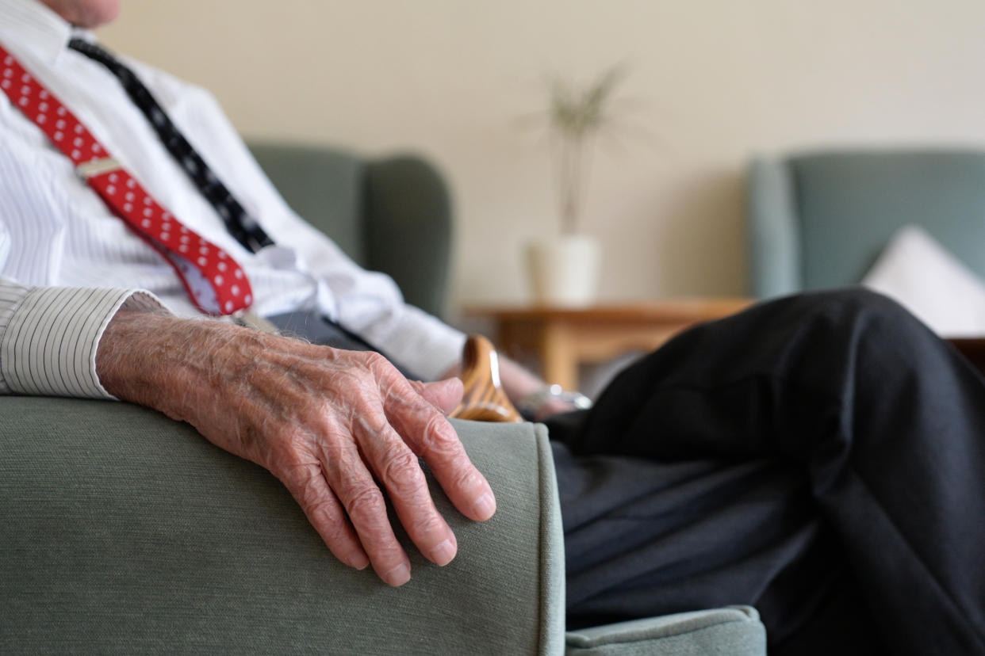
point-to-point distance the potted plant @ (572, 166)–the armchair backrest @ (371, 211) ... 0.63 metres
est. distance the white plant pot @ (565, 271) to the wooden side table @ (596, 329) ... 0.17 metres
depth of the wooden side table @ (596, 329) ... 2.09 metres
